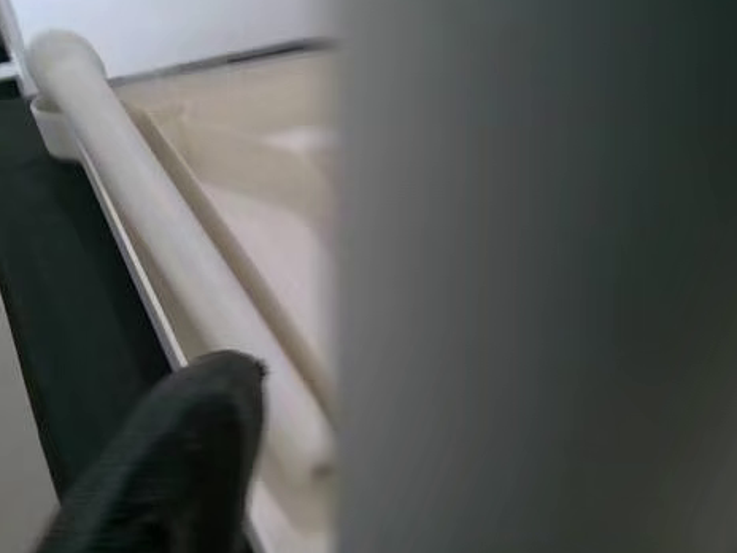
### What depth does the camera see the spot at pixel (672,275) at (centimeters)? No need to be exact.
~5 centimeters

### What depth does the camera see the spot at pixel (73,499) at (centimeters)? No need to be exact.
~6 centimeters

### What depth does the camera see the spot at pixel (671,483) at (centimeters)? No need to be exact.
~6 centimeters

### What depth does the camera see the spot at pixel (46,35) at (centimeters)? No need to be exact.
~45 centimeters

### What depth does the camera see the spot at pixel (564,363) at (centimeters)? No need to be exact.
~6 centimeters

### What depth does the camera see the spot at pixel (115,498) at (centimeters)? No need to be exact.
~6 centimeters

